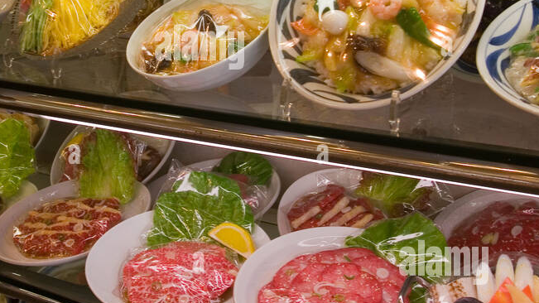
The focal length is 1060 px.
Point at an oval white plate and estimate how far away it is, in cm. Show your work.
Pixel: (130, 248)
Endpoints: (89, 263), (239, 281)
Apparent size = √((239 − 89)² + (281 − 263)²) = 151 px
True size ≈ 17.4 cm
Depth = focal length × true size / apparent size = 1060 × 17.4 / 151 = 122.1 cm
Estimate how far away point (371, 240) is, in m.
1.129
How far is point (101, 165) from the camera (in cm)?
135.1
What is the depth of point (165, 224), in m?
1.232
